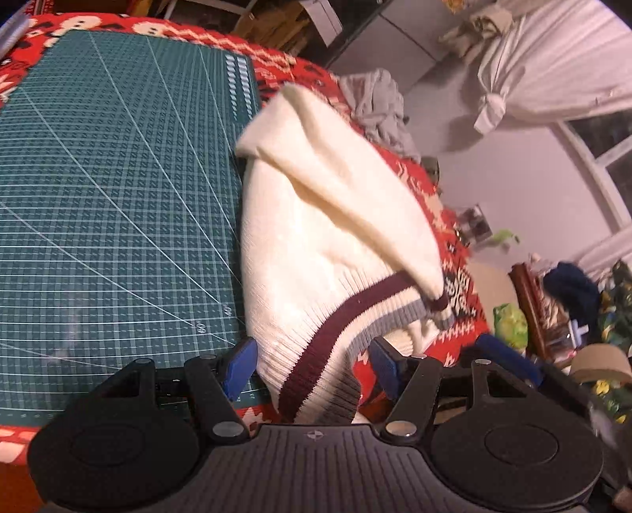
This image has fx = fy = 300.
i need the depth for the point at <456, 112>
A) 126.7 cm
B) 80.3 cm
A
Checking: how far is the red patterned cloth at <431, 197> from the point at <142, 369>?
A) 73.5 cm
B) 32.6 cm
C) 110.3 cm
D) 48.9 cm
D
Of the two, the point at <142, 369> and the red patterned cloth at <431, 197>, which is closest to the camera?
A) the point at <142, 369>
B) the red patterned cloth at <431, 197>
A
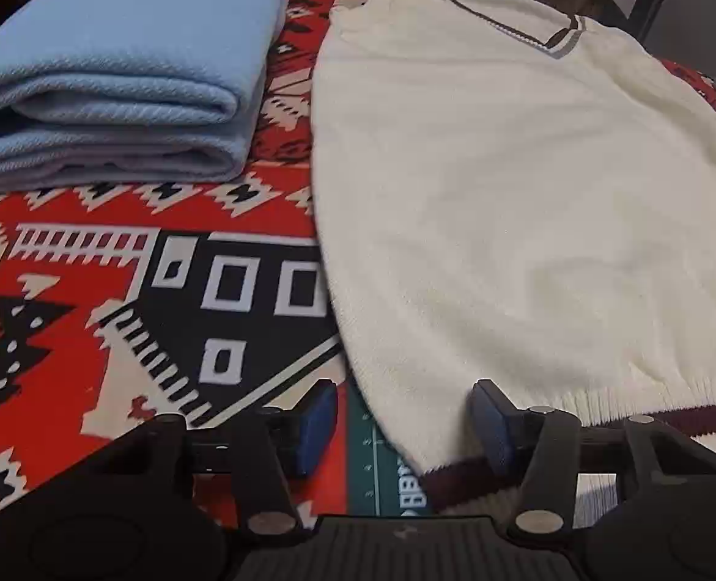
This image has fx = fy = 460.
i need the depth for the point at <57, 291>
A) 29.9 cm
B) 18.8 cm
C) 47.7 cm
B
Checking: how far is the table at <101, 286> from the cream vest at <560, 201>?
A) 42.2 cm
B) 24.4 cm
B
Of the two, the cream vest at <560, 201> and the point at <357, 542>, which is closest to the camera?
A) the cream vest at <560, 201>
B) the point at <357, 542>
B
